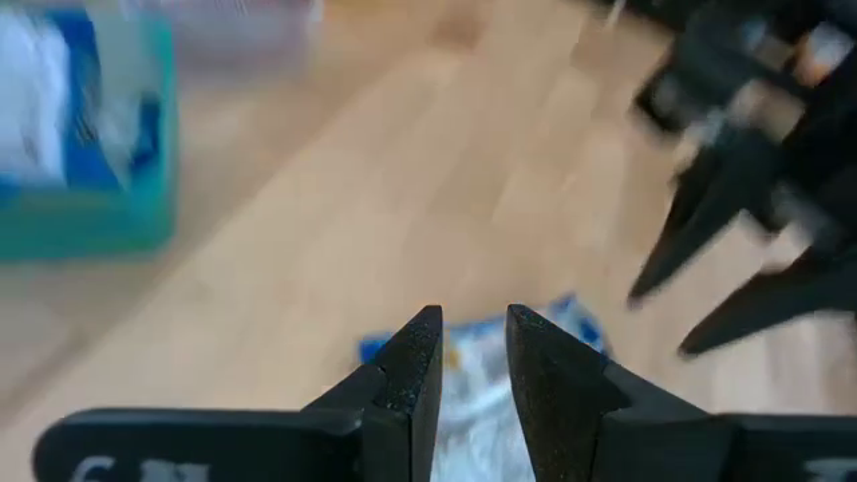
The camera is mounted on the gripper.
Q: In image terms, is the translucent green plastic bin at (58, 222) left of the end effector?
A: yes
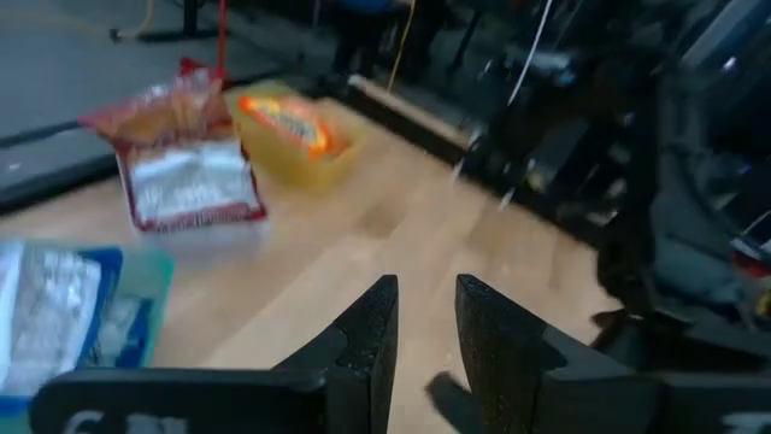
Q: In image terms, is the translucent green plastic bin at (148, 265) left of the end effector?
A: yes
